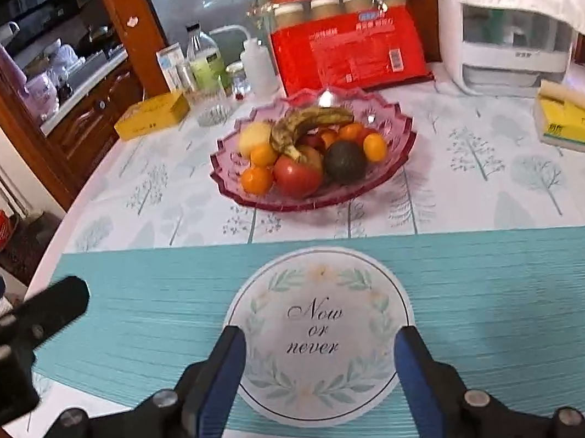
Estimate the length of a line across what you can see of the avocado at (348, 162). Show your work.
Physical size ≈ 5.6 cm
Edges: (324, 162), (367, 162)
Size in pixels = 367 - 324 = 43 px
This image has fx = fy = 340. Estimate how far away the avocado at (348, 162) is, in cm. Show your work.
Depth = focal length × physical size / size in pixels = 340 × 5.6 / 43 = 44.3 cm
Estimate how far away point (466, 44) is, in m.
0.47
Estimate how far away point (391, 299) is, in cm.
34.8
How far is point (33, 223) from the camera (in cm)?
118.9
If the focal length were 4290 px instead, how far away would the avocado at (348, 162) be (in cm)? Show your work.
Depth = focal length × physical size / size in pixels = 4290 × 5.6 / 43 = 558.7 cm
